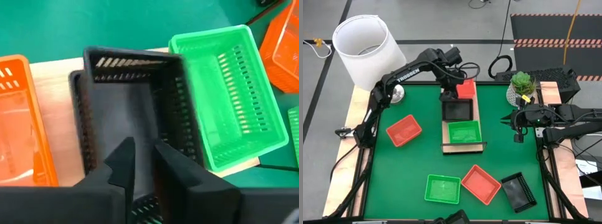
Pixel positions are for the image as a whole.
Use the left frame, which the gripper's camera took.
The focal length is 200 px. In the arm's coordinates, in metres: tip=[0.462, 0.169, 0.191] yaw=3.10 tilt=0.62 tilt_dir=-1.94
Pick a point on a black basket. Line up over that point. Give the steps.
Black basket: pixel (132, 118)
Going straight down, the gripper lands at: (104, 157)
Error right in the picture ≈ 0.030 m
Error up in the picture ≈ 0.047 m
Picture right, in the arm's axes = (cos(yaw), sin(yaw)) = (cos(3.10), sin(3.10)) = (-0.999, 0.042)
Picture up, in the arm's axes = (-sin(yaw), cos(yaw)) = (-0.042, -0.999)
Move = error right × picture right + error up × picture up = 0.030 × (-0.999, 0.042) + 0.047 × (-0.042, -0.999) = (-0.032, -0.046) m
New position = tip + move = (0.462, 0.169) + (-0.032, -0.046) = (0.430, 0.123) m
Length of the move = √((-0.032)² + (-0.046)²) = 0.056 m
Lined up to begin with (within 0.02 m)? 0.056 ≥ 0.02, so no
